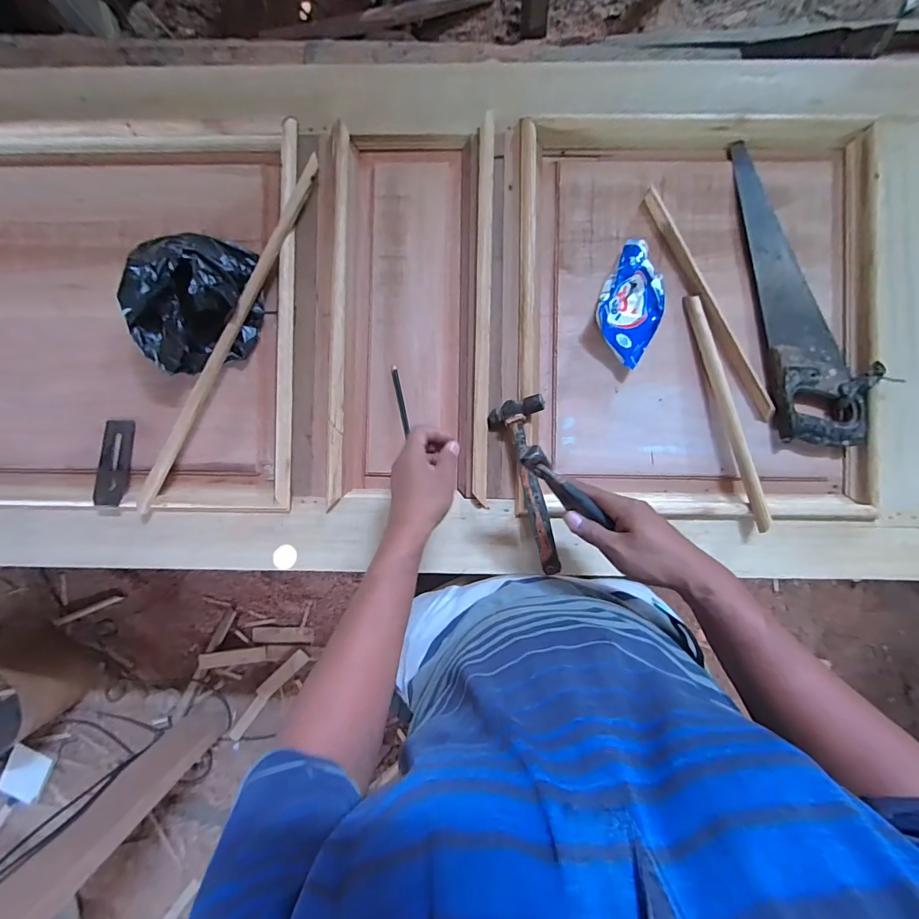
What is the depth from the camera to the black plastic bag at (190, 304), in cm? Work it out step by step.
Edge pixels: (118, 303), (264, 303)
Physical span across the view ≈ 20.4 cm
Apparent span = 264 - 118 = 146 px
Focal length ≈ 420 px
Depth = focal length × physical span / apparent span = 420 × 20.4 / 146 = 58.7 cm
